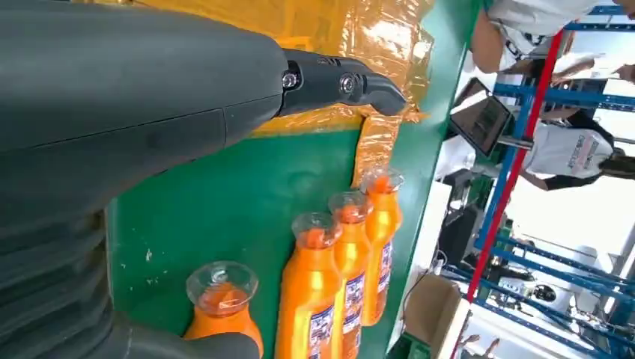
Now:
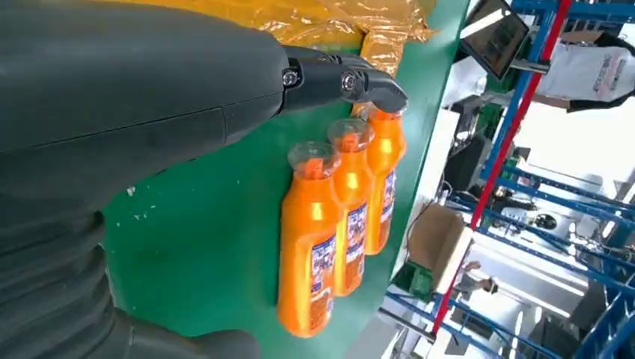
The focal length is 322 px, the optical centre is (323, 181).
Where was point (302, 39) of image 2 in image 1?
[310, 122]
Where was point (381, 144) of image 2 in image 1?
[379, 216]
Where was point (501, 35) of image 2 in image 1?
[486, 117]
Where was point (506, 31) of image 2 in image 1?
[490, 114]
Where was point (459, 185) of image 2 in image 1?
[454, 254]
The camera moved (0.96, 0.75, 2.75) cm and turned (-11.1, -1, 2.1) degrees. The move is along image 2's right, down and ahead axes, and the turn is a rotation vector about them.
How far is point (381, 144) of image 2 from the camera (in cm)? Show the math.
Same point in image 1: (379, 216)
Lens distortion: small
Corrected for the turn = (379, 216) rotated by (11.1, 1, -2.1) degrees = (385, 151)
Shift in y = 151 − 144 = 7 px, too small to triangulate
Depth ≈ 46.0 cm
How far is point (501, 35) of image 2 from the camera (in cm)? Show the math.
Same point in image 1: (486, 117)
Lens distortion: small
Corrected for the turn = (486, 117) rotated by (11.1, 1, -2.1) degrees = (500, 41)
Shift in y = 41 − 35 = 6 px, too small to triangulate
Depth ≈ 79.2 cm
